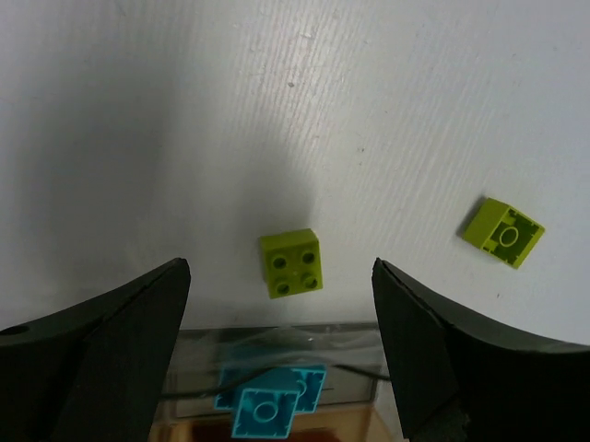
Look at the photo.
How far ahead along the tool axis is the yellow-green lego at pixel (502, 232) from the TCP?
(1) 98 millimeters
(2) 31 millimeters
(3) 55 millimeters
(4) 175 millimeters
3
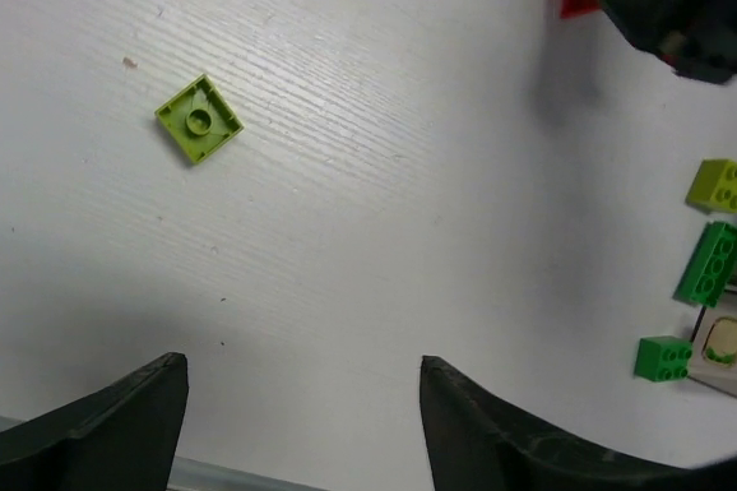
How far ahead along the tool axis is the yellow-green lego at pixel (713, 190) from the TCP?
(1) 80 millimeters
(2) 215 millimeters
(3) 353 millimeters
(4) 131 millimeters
2
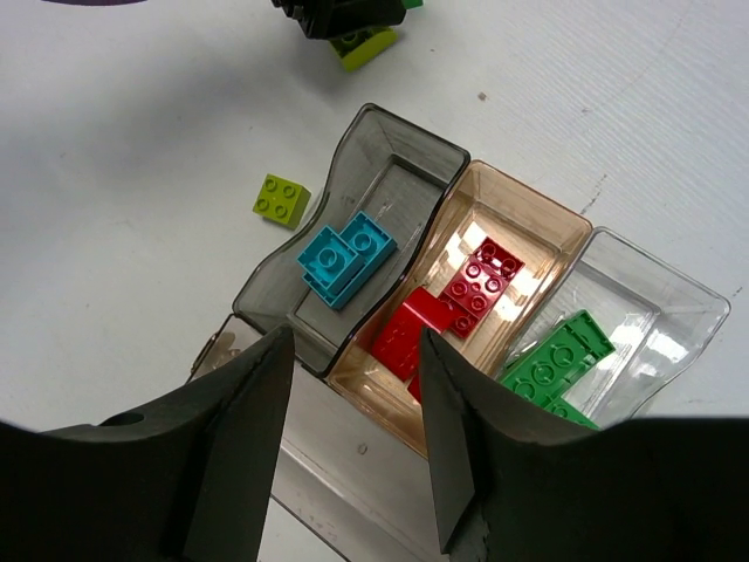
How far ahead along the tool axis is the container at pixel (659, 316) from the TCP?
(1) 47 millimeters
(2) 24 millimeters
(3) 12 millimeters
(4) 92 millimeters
4
